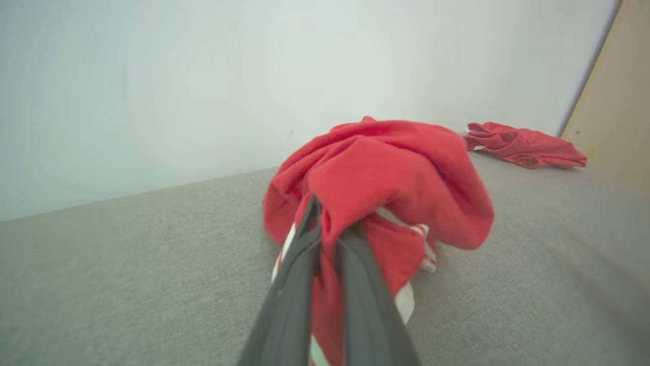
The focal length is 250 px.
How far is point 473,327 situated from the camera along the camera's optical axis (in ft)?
0.598

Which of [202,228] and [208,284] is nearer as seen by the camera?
[208,284]

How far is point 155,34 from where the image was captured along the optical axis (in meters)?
0.377

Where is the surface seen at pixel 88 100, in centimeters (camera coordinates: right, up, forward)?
(-38.4, 15.3, 37.7)

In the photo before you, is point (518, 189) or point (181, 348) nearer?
point (181, 348)

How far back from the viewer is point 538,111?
91.3cm

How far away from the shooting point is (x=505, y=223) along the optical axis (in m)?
0.286

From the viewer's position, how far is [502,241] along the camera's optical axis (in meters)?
0.262

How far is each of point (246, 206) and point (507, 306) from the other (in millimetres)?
276

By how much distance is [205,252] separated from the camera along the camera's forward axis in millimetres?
226

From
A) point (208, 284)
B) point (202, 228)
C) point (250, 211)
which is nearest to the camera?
point (208, 284)

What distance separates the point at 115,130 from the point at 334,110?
1.413 ft

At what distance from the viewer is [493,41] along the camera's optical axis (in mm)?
669

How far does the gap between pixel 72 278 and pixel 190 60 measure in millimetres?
374

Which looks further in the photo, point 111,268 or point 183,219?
point 183,219

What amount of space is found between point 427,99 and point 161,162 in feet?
2.202

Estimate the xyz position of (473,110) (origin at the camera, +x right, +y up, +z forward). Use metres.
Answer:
(0.474, 0.267, 0.763)

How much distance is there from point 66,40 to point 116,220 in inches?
12.10

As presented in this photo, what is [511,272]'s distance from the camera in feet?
0.745

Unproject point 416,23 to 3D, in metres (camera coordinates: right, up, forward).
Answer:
(0.214, 0.400, 0.555)

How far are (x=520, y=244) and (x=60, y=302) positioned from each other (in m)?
0.430

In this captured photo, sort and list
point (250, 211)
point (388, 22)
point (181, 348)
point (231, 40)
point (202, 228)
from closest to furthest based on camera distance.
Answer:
point (181, 348) → point (202, 228) → point (250, 211) → point (231, 40) → point (388, 22)

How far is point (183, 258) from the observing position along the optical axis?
0.220m
